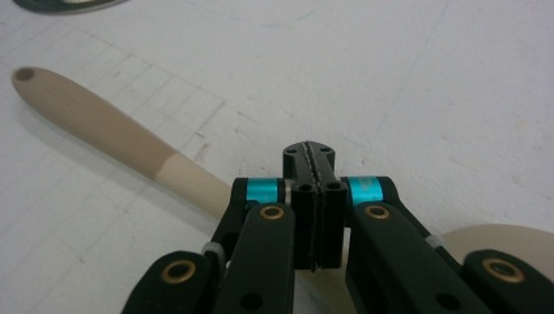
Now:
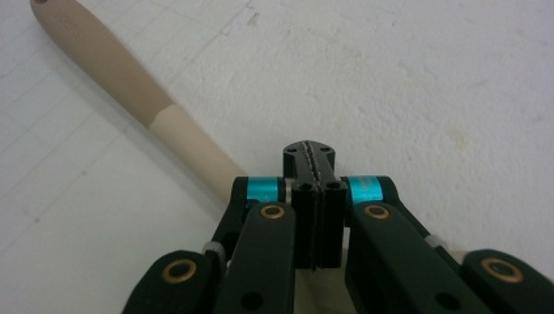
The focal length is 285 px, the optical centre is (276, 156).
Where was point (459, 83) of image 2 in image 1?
hidden
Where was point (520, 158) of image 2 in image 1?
out of view
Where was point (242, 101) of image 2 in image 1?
hidden
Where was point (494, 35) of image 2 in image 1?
[485, 186]
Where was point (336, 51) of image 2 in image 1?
hidden
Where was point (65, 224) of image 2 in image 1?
out of view
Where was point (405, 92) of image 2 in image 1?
hidden
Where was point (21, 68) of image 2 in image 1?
out of view
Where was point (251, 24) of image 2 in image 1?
[197, 160]
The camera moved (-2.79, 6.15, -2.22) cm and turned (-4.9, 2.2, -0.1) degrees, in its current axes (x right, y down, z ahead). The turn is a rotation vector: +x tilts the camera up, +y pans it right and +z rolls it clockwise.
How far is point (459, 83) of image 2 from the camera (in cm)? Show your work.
In image 1: hidden, so can't triangulate
Depth by eye ≈ 12.7 cm
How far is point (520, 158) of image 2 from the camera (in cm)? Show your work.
In image 1: out of view, so can't triangulate
Depth by eye ≈ 11.0 cm
